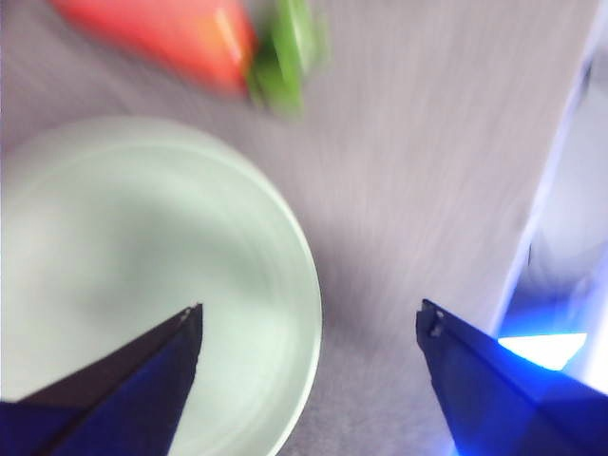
Distance of the point at (x=257, y=160) from the lens? (in inches) Number only.
Answer: 10
Checking: how far is the point at (x=196, y=152) from my camera right now? (in inches) Number only.
Answer: 10
Tell me the distance from the camera to the point at (x=275, y=159). (in inches) Number only.
Answer: 10
I'm checking: the point at (x=212, y=42) further than 6 inches from the camera? Write 1 for yes and 0 for no.
Answer: 1
Is it more than 5 inches from the camera to the point at (x=131, y=149)? Write 1 for yes and 0 for no.
Answer: 1
